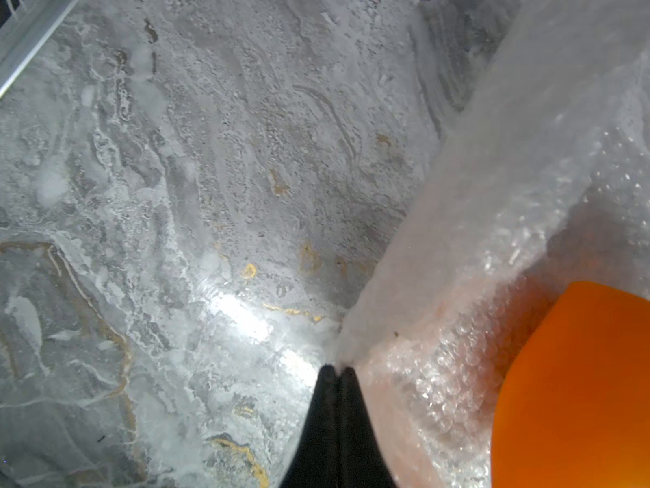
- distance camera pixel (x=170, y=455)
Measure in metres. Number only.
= 0.166
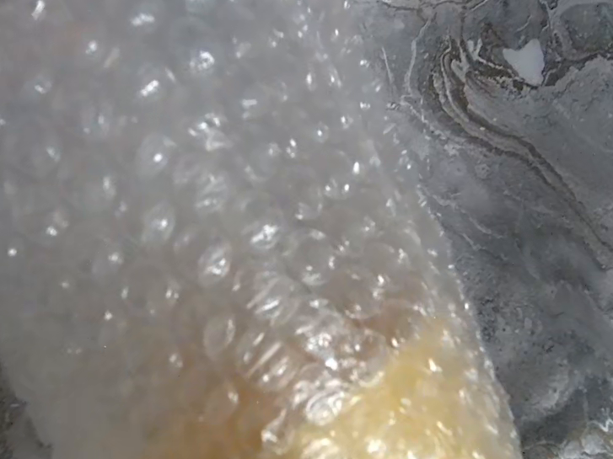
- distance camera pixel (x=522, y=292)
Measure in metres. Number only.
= 0.218
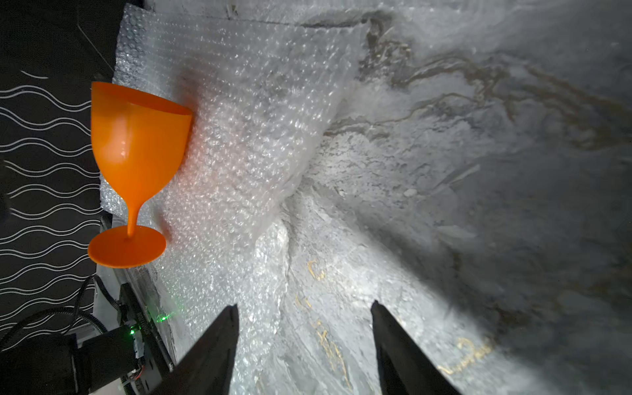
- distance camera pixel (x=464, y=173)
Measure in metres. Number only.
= 0.102
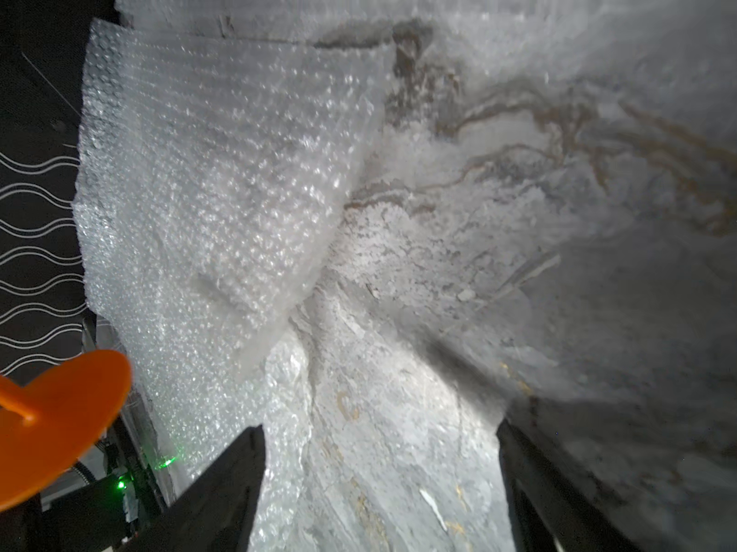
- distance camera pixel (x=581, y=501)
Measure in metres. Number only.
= 0.063
